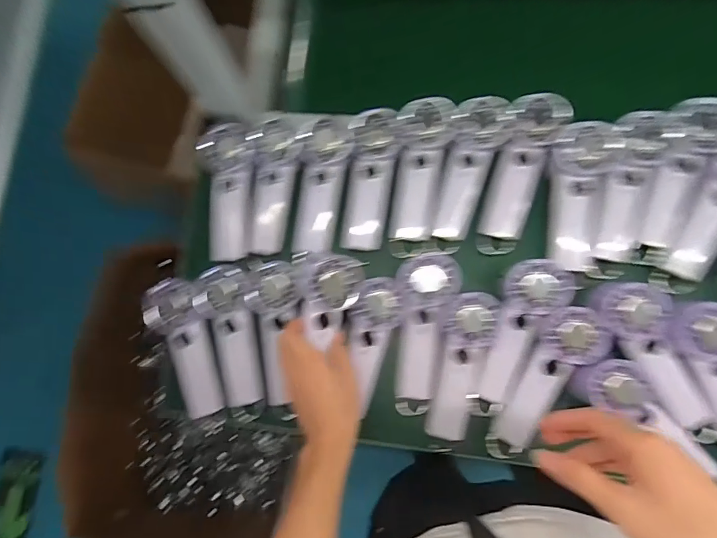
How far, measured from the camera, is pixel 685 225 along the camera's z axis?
568 mm

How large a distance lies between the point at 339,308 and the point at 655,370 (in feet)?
1.193

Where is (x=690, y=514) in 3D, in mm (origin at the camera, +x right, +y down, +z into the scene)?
(194, 144, 283)

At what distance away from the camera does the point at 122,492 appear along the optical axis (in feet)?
3.404

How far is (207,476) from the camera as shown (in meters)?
1.079

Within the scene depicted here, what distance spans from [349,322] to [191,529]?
2.847 ft

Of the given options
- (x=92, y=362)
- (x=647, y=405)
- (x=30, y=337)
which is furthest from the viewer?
(x=30, y=337)

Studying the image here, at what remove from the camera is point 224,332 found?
1.904 feet

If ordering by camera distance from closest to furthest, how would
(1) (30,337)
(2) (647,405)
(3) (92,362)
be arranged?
(2) (647,405), (3) (92,362), (1) (30,337)

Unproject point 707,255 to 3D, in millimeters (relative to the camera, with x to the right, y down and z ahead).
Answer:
(405, -16, 561)

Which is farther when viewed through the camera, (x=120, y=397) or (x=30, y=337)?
(x=30, y=337)

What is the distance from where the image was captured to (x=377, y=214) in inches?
23.52

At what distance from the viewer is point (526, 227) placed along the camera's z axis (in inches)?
23.72

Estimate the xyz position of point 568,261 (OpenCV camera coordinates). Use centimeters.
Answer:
(25.8, -1.0, 58.3)

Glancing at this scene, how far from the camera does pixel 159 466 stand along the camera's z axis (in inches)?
43.17

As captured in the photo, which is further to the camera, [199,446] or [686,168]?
[199,446]

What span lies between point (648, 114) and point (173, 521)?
1226mm

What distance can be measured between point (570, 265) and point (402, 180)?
9.13 inches

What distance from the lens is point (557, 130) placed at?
55.2 cm

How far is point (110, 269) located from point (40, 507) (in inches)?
35.61

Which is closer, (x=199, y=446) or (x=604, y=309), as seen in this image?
(x=604, y=309)

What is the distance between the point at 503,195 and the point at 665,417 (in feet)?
1.003

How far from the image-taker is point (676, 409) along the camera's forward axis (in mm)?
536
